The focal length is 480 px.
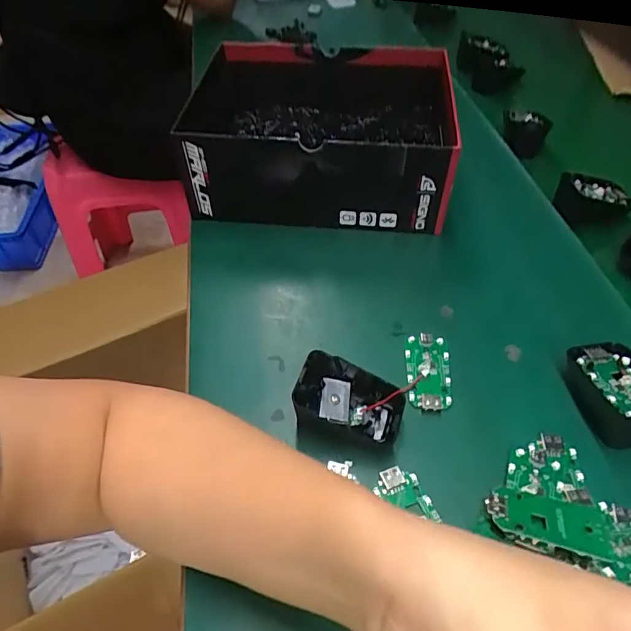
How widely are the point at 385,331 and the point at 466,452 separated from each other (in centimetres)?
10.8

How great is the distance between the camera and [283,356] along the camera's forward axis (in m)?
0.359

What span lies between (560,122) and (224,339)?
122.7 centimetres

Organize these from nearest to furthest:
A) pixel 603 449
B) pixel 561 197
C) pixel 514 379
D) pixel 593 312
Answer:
pixel 603 449
pixel 514 379
pixel 593 312
pixel 561 197

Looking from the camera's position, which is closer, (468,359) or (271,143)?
(468,359)

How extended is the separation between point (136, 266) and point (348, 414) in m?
0.683

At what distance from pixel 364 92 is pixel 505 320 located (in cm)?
30.9

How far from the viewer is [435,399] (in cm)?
32.7

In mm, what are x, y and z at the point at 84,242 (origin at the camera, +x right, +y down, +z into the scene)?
(-562, -178, 1164)

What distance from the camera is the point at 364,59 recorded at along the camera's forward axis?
0.495m

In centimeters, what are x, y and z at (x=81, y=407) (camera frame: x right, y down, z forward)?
(-11.9, 4.7, 24.5)

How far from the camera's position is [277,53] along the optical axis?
20.57 inches

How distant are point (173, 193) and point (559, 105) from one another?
0.972 m

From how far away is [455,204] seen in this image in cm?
47.5

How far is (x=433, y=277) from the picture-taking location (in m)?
0.406

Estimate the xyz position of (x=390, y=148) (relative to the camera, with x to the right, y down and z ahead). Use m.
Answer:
(0.060, -0.135, 0.385)

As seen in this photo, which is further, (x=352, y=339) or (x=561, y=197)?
(x=561, y=197)

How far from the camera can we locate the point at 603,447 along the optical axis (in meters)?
0.310

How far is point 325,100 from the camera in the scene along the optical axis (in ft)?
1.763

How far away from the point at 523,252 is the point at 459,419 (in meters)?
0.193

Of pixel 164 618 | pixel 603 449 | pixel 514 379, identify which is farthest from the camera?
pixel 164 618

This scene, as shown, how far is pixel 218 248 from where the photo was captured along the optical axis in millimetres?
429
